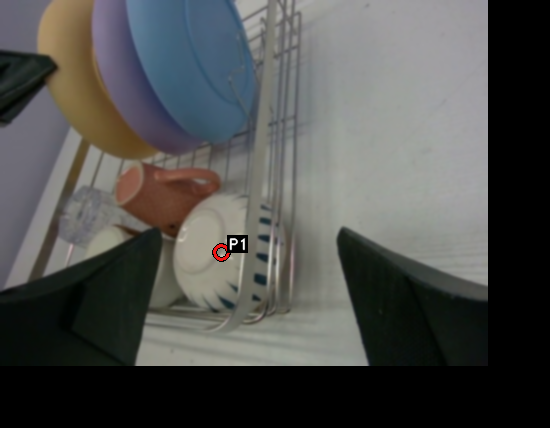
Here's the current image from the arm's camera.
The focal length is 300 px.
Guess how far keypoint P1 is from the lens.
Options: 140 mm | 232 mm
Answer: 232 mm
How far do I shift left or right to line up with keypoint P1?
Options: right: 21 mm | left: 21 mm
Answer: left: 21 mm
